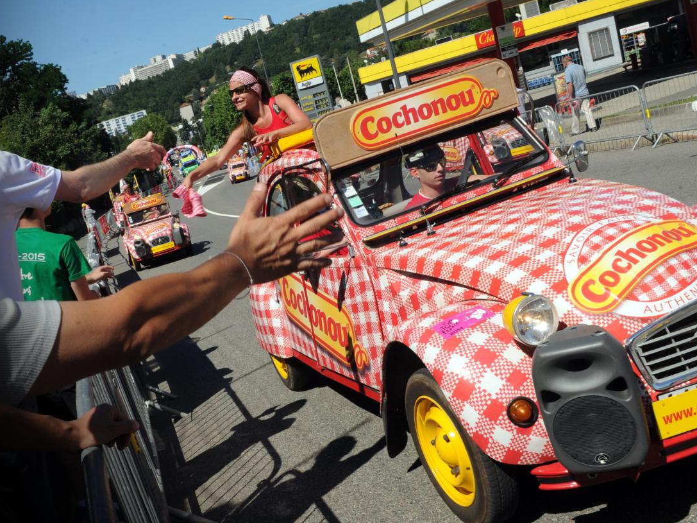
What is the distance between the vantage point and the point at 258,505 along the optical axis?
466 cm

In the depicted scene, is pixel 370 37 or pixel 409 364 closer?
pixel 409 364

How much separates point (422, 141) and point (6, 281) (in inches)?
109

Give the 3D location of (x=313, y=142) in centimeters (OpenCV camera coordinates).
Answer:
(-24, -84, 521)

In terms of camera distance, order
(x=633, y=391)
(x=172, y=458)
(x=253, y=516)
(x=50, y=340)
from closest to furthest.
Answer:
(x=50, y=340) < (x=633, y=391) < (x=253, y=516) < (x=172, y=458)

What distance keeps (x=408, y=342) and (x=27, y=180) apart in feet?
6.29

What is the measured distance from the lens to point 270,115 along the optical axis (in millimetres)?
6271

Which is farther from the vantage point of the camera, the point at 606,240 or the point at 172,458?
the point at 172,458

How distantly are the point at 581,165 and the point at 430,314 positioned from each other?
2.21m

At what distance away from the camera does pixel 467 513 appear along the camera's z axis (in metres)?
3.64

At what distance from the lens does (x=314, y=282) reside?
16.8 ft

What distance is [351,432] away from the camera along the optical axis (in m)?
5.30

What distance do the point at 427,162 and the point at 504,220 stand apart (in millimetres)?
798

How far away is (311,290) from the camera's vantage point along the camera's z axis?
17.1 feet

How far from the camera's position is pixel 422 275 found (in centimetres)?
409

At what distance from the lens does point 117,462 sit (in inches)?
126

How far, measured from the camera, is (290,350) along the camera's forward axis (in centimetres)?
603

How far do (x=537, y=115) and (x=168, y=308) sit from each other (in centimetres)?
611

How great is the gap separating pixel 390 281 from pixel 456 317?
0.71m

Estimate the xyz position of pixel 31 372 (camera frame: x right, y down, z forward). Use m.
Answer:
(-0.70, 0.24, 1.63)

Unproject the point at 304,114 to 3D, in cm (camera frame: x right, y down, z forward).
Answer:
(-36, -120, 604)

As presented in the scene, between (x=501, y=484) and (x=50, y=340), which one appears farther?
(x=501, y=484)

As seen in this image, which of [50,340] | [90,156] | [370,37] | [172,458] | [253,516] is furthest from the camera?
[90,156]
